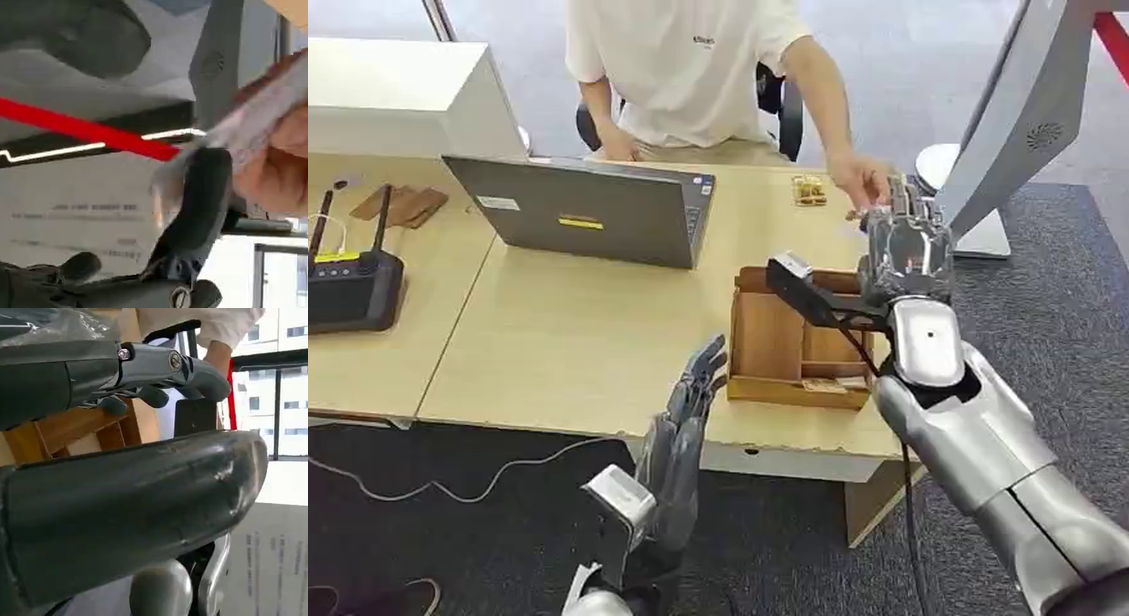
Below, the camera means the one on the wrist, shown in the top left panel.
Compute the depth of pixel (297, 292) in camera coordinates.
334 cm.
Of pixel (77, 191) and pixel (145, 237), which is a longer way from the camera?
Pixel (77, 191).
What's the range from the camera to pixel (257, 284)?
348 cm.
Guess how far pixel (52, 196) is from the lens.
434 cm.
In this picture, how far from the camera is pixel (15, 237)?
467 cm.
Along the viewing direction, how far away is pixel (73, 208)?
406 cm.
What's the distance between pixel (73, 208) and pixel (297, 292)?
214 cm.
